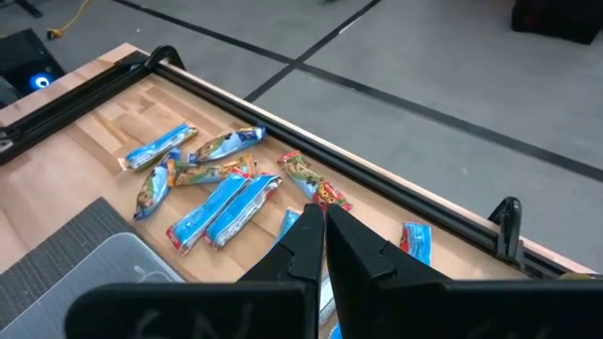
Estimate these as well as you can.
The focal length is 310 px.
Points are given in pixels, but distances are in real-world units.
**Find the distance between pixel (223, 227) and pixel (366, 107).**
Roughly 1.54m.

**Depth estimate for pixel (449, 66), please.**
Roughly 1.96m.

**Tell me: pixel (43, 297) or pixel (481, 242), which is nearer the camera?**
Pixel (43, 297).

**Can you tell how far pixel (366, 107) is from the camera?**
Roughly 1.79m.

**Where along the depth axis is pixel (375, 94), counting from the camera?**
Roughly 1.85m.

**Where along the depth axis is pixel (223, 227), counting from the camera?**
Roughly 0.39m.

